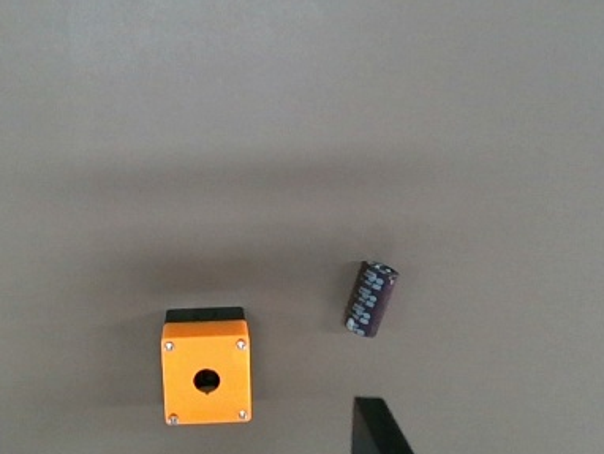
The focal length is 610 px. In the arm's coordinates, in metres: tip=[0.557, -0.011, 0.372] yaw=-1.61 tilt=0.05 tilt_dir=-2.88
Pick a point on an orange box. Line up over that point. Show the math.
Orange box: at (206, 340)
Spot straight below the gripper: (195, 187)
Offset right in the image ~ 0.008 m
Offset up in the image ~ -0.118 m
Image right, in the arm's axes = (cos(yaw), sin(yaw)) = (cos(-1.61), sin(-1.61)) = (-0.039, -0.999)
Image up, in the arm's axes = (-sin(yaw), cos(yaw)) = (0.999, -0.039)
Move = offset right * image right + offset up * image up = 0.008 * (-0.039, -0.999) + (-0.118) * (0.999, -0.039) = (-0.118, -0.003) m
Target = tip + move = (0.557, -0.011) + (-0.118, -0.003) = (0.439, -0.014) m
Distance to move = sqrt((-0.118)**2 + (-0.003)**2) = 0.118 m
Lined up before the move (within 0.02 m)? 0.118 >= 0.02, so no
